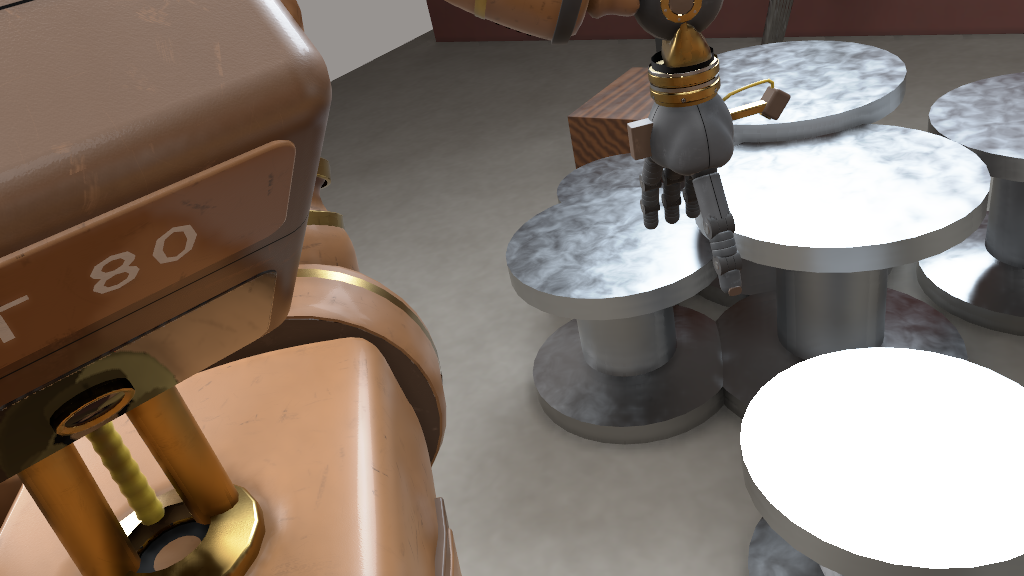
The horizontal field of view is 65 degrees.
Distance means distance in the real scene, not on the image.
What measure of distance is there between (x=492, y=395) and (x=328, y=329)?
181.4cm

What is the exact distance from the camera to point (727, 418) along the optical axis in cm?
204.5

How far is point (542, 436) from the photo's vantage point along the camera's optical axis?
2.123m

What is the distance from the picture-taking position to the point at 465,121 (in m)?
4.355

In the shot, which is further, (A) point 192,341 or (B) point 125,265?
(A) point 192,341

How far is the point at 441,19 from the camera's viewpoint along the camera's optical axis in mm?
5836

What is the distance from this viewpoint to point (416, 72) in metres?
5.380

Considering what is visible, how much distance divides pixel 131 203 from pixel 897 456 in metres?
1.398

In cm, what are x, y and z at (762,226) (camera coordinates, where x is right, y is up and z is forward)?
(54.6, 13.4, 173.9)

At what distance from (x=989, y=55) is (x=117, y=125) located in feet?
14.301

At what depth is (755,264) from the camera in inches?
97.01

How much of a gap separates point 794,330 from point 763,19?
307.7 centimetres

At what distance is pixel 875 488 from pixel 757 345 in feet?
2.849

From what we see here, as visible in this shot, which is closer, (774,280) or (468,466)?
(468,466)

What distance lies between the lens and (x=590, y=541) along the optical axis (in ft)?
5.909

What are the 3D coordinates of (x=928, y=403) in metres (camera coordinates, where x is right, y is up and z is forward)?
(0.736, -0.204, 1.412)

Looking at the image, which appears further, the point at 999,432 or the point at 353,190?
the point at 353,190

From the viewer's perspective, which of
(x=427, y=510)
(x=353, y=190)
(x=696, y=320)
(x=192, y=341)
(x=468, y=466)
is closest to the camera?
(x=192, y=341)

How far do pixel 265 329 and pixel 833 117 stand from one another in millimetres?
2028

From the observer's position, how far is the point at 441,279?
2939 mm

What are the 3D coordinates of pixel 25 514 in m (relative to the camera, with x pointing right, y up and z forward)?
(-0.246, -0.114, 0.403)

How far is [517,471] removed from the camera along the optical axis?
2.032 meters

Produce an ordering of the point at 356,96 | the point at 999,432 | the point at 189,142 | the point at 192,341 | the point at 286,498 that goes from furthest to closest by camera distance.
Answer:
the point at 356,96, the point at 999,432, the point at 286,498, the point at 192,341, the point at 189,142
